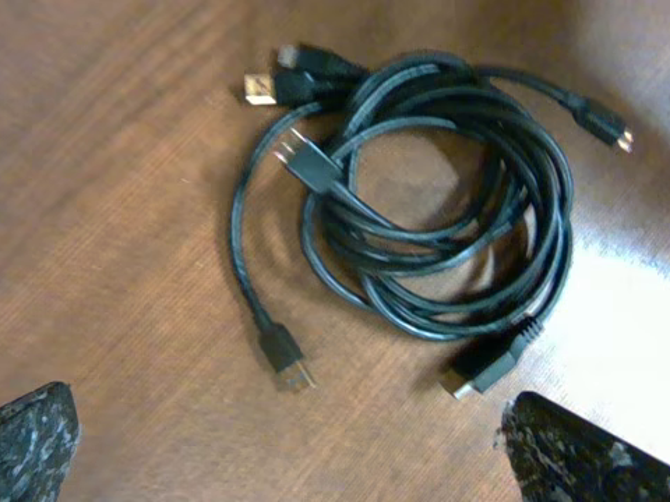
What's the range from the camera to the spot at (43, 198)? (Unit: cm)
The camera is 21.0 centimetres from the spot at (43, 198).
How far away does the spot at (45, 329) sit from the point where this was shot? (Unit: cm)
Close to 20.3 centimetres.
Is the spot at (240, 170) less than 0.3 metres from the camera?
yes
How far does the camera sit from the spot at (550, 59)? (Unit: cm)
Close to 24.6 centimetres.
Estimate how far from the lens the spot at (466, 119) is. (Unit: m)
I'd say 0.221 metres.
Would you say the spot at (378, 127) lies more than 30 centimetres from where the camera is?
no
